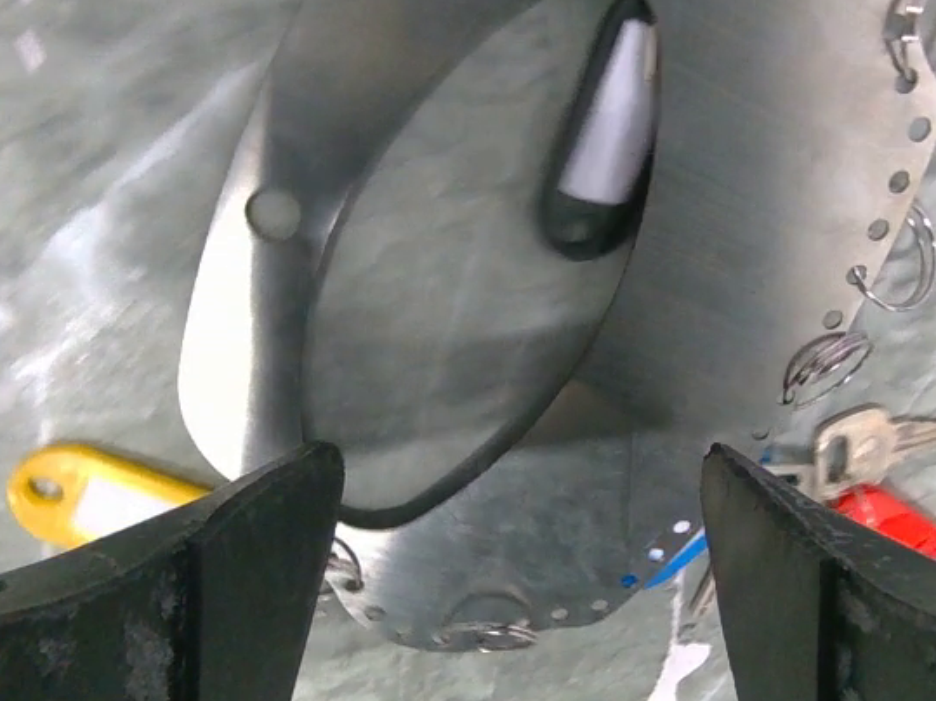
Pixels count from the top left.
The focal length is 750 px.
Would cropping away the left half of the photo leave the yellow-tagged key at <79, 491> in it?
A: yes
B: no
B

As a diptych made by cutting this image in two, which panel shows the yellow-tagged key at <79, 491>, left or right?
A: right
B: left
B

